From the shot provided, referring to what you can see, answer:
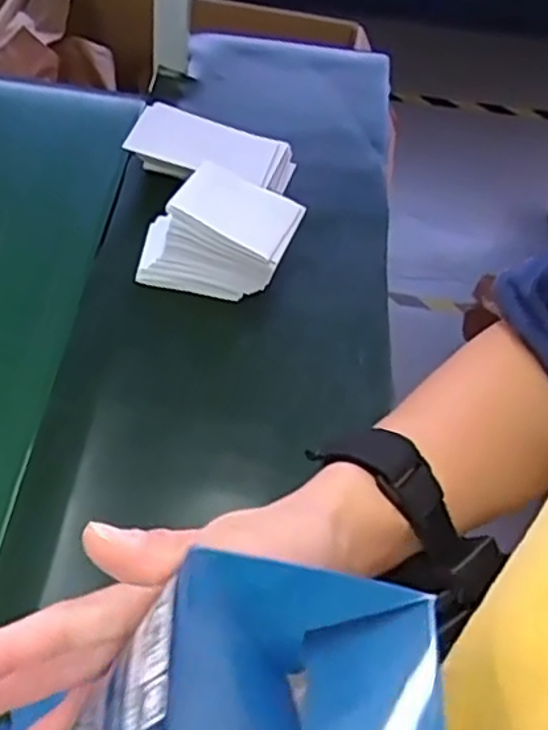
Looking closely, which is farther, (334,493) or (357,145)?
(357,145)

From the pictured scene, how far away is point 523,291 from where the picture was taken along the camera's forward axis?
1.188 ft

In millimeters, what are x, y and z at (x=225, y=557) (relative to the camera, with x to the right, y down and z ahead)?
(-15, 59, 237)

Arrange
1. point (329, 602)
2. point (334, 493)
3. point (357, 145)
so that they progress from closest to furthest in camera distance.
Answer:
point (329, 602) < point (334, 493) < point (357, 145)

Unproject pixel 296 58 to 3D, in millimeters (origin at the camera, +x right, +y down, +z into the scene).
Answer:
(27, -374, 911)

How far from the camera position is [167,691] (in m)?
0.209

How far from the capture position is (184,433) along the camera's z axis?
670 mm

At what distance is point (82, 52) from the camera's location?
128.6 centimetres

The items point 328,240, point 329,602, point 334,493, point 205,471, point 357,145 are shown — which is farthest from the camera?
point 357,145

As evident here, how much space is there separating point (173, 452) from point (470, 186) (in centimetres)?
132.0

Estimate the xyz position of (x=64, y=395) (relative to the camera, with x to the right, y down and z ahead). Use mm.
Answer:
(-186, 27, 662)

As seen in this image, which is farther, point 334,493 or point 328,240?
point 328,240

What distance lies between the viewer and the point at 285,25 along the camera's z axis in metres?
1.289

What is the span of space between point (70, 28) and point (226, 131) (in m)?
0.761

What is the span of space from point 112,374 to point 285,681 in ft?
1.494

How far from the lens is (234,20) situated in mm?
1294

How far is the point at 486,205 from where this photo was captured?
5.791ft

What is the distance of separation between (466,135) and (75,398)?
4.780 feet

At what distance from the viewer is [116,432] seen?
0.654 metres

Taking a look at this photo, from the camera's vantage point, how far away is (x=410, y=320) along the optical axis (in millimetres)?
1573

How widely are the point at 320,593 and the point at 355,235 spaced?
1.844 ft

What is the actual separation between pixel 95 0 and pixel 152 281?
2.850 feet

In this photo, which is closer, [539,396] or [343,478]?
[343,478]
